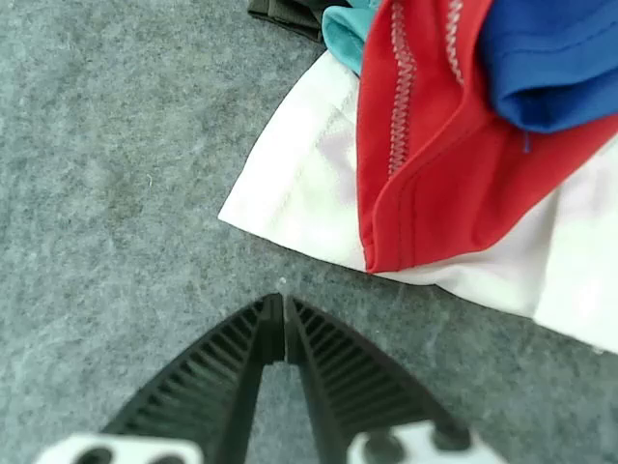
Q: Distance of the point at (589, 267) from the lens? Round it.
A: roughly 15 centimetres
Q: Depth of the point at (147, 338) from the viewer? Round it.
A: roughly 15 centimetres
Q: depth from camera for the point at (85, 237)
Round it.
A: roughly 16 centimetres
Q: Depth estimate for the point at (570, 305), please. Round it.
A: roughly 15 centimetres
